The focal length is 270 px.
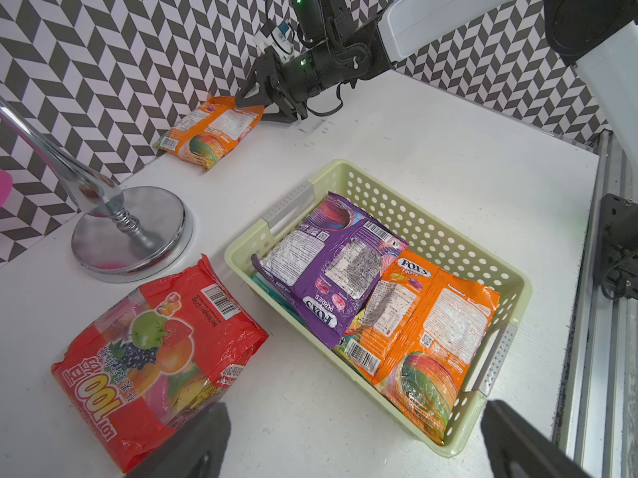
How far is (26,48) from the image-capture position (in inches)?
14.15

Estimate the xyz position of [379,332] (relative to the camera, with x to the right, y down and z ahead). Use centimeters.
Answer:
(6.7, 9.6, 28.2)

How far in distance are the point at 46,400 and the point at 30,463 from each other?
0.053 metres

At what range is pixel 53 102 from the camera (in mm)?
395

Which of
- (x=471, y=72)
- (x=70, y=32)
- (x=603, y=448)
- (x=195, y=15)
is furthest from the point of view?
(x=471, y=72)

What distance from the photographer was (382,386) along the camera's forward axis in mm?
263

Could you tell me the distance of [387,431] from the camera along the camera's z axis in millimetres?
284

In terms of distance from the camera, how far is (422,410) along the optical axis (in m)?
0.246

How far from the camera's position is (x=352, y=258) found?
1.040 ft

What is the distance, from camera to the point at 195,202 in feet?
1.493

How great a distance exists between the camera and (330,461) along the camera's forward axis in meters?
0.271

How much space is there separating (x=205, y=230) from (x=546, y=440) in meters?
0.435

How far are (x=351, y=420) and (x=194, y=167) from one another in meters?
0.450

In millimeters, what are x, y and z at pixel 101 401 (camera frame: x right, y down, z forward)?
(-204, 144, 261)

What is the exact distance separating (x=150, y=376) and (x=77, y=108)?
375 mm

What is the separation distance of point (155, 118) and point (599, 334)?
74.6 cm

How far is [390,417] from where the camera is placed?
290 millimetres

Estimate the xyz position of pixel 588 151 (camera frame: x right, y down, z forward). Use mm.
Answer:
(565, -174, 530)

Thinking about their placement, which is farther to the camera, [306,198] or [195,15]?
[195,15]

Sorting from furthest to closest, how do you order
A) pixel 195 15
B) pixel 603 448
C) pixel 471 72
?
pixel 471 72 → pixel 195 15 → pixel 603 448

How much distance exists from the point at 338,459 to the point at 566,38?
1.609 feet

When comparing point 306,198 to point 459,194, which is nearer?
point 306,198
